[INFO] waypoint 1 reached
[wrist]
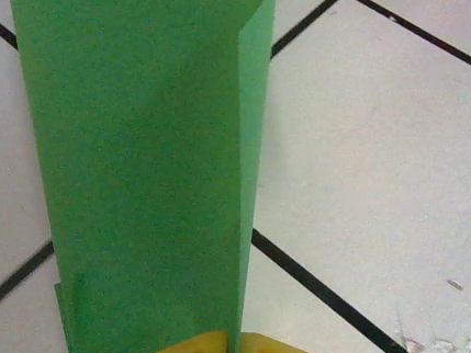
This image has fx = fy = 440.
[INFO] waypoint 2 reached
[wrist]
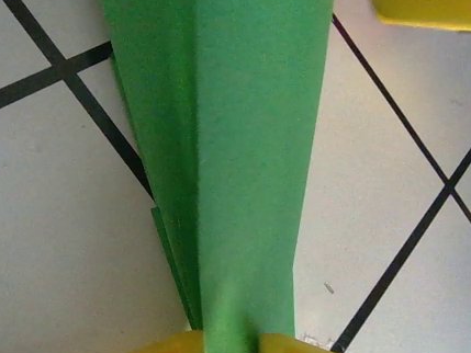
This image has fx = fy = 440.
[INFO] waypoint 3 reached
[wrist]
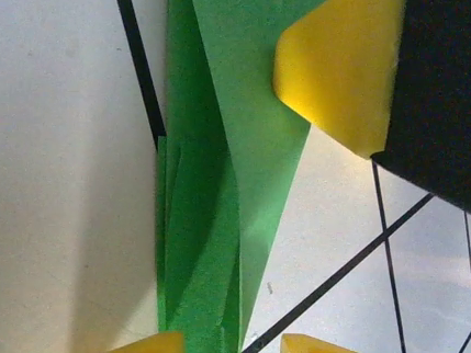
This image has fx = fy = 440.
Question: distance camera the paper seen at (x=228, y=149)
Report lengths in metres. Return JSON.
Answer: {"value_m": 0.112}

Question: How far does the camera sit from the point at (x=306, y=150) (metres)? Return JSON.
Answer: {"value_m": 0.145}

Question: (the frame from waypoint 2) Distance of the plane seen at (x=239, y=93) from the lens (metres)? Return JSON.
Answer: {"value_m": 0.119}

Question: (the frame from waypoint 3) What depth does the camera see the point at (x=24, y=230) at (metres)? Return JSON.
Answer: {"value_m": 0.080}

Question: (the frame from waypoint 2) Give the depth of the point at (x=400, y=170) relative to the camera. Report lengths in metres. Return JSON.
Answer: {"value_m": 0.155}

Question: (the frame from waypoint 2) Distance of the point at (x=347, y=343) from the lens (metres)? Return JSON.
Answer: {"value_m": 0.120}

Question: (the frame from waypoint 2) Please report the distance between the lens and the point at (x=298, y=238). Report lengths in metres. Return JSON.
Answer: {"value_m": 0.123}

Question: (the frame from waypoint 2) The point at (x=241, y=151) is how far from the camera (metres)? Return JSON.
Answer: {"value_m": 0.115}

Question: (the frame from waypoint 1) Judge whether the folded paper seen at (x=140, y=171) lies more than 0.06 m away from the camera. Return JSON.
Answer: {"value": true}

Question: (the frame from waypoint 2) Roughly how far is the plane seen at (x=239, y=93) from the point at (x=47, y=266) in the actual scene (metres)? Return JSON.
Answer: {"value_m": 0.065}

